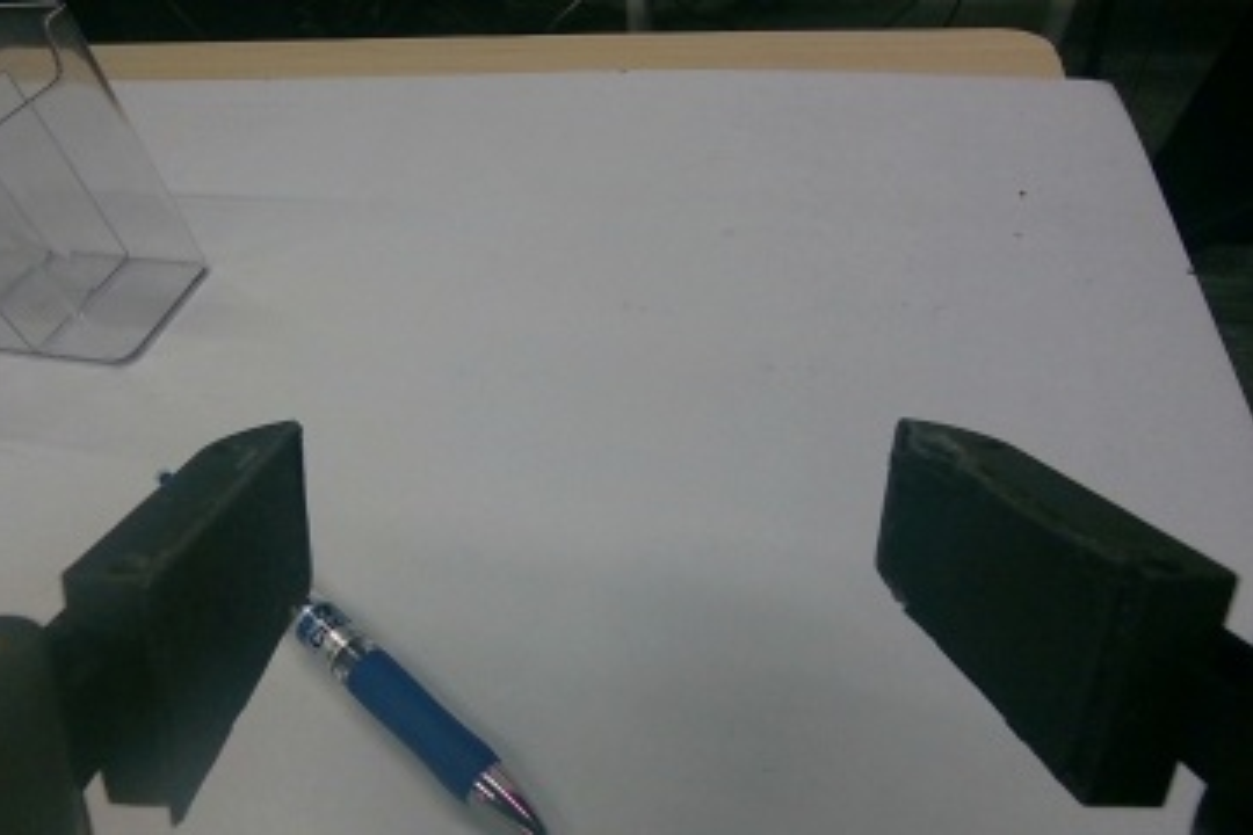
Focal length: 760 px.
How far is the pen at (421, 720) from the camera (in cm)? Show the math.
Physical size: about 1.1 cm
Edges: (400, 743), (438, 703)
Size in the image = sqrt((438 - 400)^2 + (743 - 703)^2) = 55 px
Depth = focal length * physical size / size in the image = 760 * 1.1 / 55 = 15.2 cm
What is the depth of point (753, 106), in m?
0.32
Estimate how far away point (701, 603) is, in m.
0.18
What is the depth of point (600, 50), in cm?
42.4
